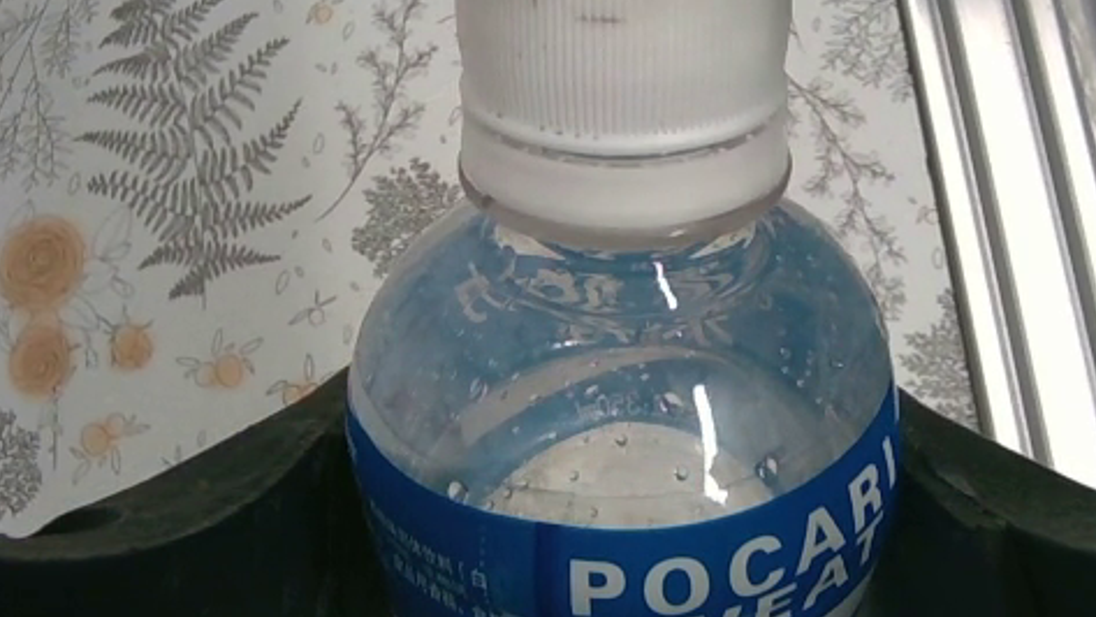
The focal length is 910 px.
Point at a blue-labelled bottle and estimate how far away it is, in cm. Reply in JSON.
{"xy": [622, 562], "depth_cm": 7.6}
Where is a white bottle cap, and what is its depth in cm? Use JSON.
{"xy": [622, 28], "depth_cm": 6.7}
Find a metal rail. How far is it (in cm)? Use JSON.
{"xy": [1085, 237], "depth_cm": 35.0}
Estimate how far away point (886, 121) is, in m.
0.365
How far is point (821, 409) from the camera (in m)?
0.084
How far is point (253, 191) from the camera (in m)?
0.381
